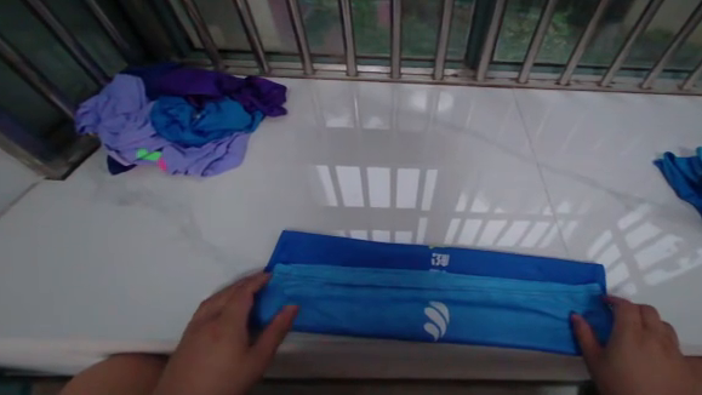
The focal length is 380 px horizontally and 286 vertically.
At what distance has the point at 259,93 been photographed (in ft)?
2.527

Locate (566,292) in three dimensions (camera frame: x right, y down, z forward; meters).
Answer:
(0.278, 0.162, 0.473)

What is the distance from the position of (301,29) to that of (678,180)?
0.824m

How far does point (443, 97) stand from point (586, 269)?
2.046ft

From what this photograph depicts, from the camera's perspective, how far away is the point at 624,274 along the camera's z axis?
1483 millimetres

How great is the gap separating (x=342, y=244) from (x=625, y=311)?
355 millimetres

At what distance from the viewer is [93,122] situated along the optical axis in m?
0.706

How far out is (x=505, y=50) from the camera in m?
1.023

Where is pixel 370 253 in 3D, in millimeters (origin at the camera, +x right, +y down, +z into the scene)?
(31, 96, 539)

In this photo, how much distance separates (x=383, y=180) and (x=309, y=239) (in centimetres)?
83.8

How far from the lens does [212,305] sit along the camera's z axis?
477 mm

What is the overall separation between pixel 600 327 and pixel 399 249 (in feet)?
0.894

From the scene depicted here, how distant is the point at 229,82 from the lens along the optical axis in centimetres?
72.9

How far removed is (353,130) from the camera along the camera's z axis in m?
1.092

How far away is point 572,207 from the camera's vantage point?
47.79 inches

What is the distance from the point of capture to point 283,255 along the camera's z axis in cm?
55.5

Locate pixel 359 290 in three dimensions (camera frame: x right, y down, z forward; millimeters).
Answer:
(16, 148, 508)

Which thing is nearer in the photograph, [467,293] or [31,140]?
[467,293]

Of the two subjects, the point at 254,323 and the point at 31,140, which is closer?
the point at 254,323

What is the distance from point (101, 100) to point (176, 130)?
0.513 ft
